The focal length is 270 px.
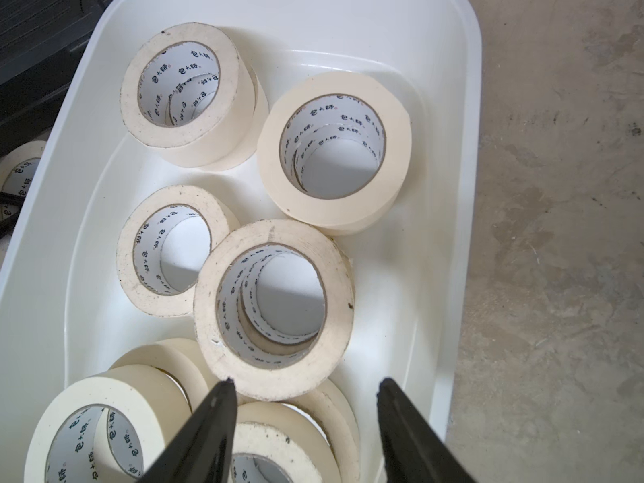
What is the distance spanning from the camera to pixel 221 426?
8.1cm

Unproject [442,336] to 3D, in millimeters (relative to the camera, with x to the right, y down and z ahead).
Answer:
(68, 50, 160)

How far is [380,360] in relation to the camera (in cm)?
24.2

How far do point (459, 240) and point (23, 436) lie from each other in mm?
367

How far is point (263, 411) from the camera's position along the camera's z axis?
0.629 ft

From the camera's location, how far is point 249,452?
173 millimetres

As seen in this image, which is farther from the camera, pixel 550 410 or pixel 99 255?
pixel 99 255

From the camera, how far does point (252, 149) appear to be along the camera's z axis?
0.928 feet

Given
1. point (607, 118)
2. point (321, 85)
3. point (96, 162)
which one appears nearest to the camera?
point (321, 85)

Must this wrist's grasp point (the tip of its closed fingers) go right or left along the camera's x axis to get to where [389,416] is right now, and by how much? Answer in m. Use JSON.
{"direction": "right", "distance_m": 0.027}

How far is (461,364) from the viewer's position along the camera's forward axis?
0.790 feet

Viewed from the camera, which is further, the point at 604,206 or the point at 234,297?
the point at 604,206

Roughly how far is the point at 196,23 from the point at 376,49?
0.557ft

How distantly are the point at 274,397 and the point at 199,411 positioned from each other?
0.375ft

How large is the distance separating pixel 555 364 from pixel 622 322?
6.1cm

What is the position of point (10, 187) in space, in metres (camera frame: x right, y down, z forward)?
(-0.400, -0.065, 0.318)

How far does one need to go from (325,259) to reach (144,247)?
0.627 ft

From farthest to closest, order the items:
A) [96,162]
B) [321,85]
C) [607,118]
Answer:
[607,118], [96,162], [321,85]

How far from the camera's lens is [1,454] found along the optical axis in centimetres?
19.4

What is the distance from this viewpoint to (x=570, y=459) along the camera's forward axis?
22.3 cm

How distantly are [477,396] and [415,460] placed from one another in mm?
212

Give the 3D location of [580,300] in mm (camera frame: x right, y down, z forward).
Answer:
(214, 45, 242)

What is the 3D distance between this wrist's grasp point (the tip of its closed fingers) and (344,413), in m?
0.141

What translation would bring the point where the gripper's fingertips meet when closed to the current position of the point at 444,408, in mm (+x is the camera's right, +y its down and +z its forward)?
(73, 35, 58)

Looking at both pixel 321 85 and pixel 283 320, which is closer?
pixel 321 85

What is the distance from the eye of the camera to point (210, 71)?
26.5 cm

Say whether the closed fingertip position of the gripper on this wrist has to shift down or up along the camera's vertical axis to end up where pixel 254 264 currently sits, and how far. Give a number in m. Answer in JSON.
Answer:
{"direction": "up", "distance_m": 0.032}
